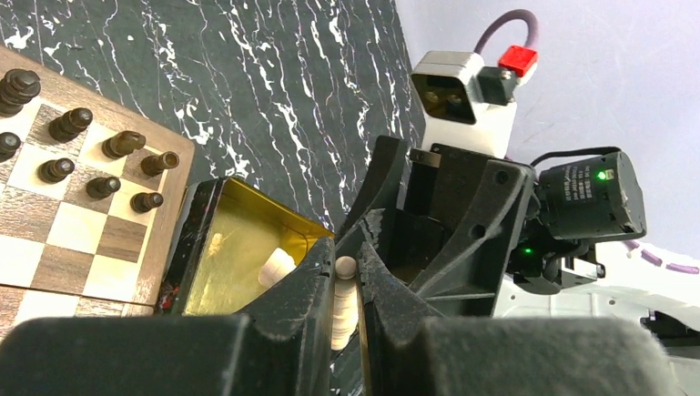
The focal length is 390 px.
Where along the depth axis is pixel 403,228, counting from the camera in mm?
approximately 271 mm
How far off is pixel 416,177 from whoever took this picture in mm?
approximately 273 mm
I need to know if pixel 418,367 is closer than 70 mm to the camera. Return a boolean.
true
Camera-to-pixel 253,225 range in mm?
approximately 424 mm
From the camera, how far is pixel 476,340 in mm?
approximately 32 mm
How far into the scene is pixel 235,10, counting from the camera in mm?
approximately 440 mm
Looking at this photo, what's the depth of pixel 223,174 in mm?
approximately 404 mm
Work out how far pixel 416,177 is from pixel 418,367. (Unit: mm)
approximately 245 mm
